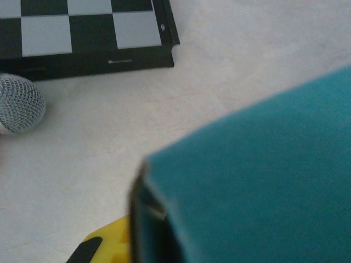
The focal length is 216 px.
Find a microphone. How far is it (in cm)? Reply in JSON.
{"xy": [19, 109], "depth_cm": 17.1}
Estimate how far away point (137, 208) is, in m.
0.197
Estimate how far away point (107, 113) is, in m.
0.219
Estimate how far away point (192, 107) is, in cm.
23.4
